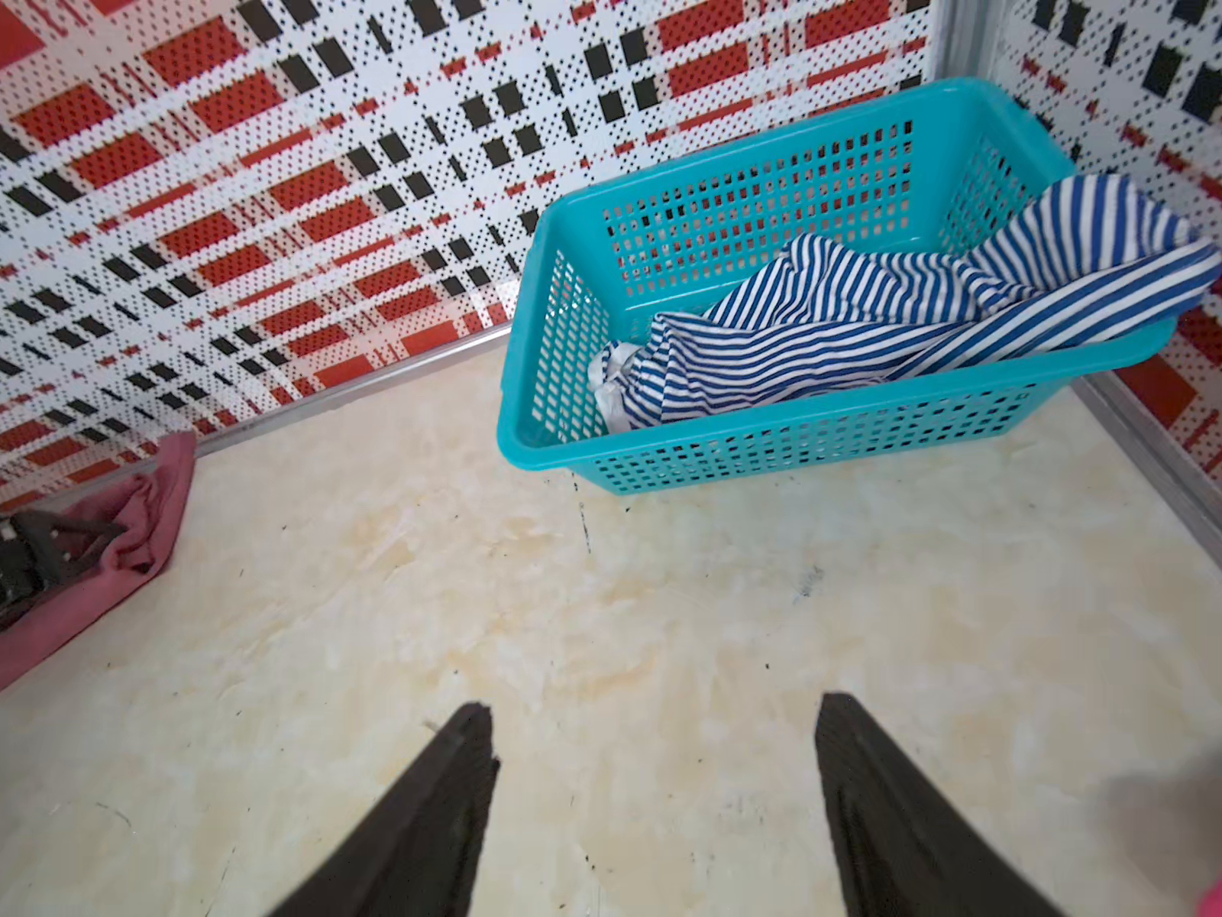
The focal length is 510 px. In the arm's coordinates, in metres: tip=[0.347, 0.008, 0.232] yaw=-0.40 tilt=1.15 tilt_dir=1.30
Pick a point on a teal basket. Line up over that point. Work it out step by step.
Teal basket: pixel (785, 452)
Where the gripper would land: (765, 839)
Gap right in the picture ≈ 0.041 m
Gap up in the picture ≈ 0.188 m
Picture right, in the arm's axes = (cos(yaw), sin(yaw)) = (cos(-0.40), sin(-0.40)) = (0.921, -0.389)
Picture up, in the arm's axes = (-sin(yaw), cos(yaw)) = (0.389, 0.921)
Move = gap right × picture right + gap up × picture up = 0.041 × (0.921, -0.389) + 0.188 × (0.389, 0.921) = (0.111, 0.157) m
Goal = tip + move = (0.347, 0.008) + (0.111, 0.157) = (0.458, 0.165) m
Length of the move = √(0.111² + 0.157²) = 0.192 m
Lined up to begin with (within 0.02 m)? 0.192 ≥ 0.02, so no
